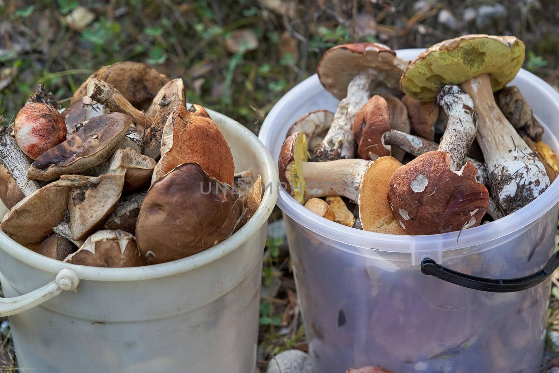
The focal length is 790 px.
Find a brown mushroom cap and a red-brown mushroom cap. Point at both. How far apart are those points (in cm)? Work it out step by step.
Brown mushroom cap: pixel (463, 64), depth: about 69.6 cm
Red-brown mushroom cap: pixel (436, 195), depth: about 62.3 cm
Difference across the image: about 12.2 cm
Depth difference = 69.6 - 62.3 = 7.3 cm
Total distance = sqrt(difference across the image^2 + depth difference^2) = sqrt(12.2^2 + 7.3^2) = 14.2 cm
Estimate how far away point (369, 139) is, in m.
0.710
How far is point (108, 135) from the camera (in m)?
0.615
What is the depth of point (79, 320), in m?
0.608
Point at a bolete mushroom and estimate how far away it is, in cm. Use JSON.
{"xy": [494, 127], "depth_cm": 72.0}
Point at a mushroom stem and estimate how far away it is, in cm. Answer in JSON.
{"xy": [505, 151], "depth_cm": 70.4}
